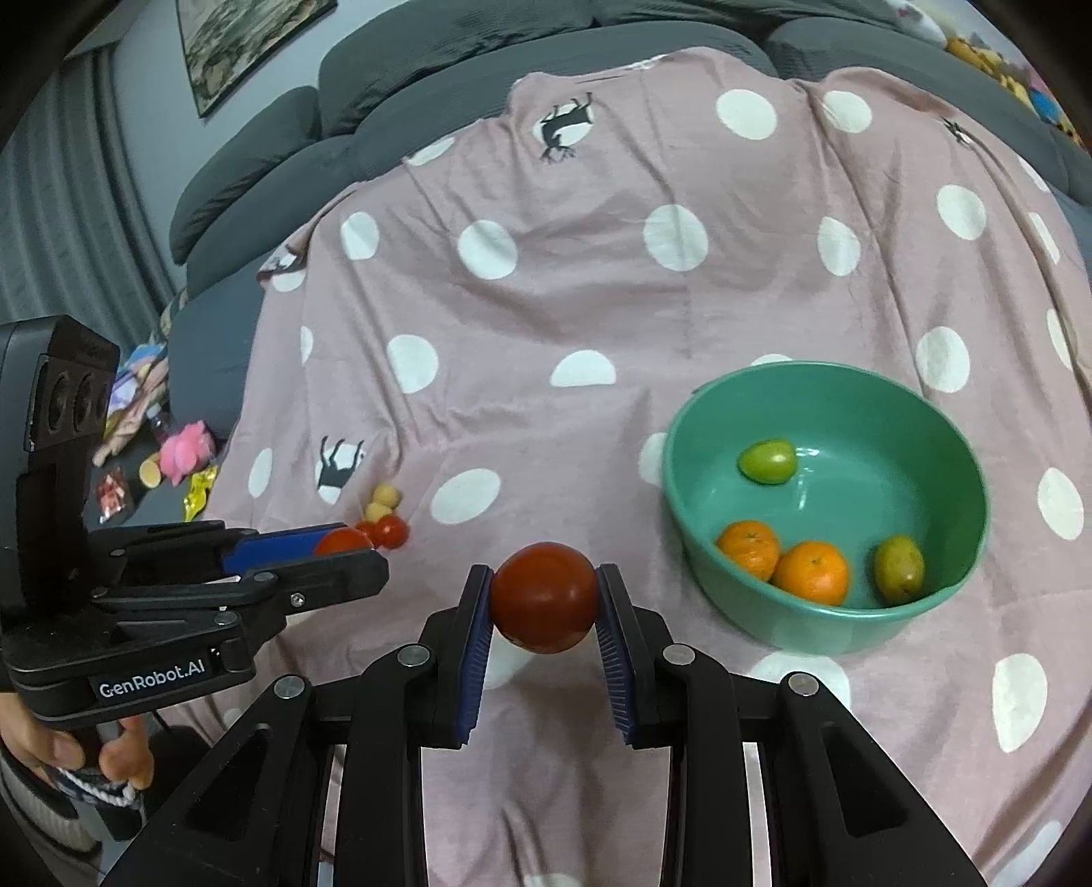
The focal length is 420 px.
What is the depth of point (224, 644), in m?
0.074
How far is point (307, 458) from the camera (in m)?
0.445
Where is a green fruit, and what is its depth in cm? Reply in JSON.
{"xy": [771, 460], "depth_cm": 27.2}
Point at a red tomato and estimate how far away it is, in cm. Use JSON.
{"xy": [544, 595], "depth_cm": 10.3}
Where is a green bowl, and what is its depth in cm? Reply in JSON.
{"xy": [885, 466], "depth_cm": 23.8}
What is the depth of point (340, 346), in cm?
46.3
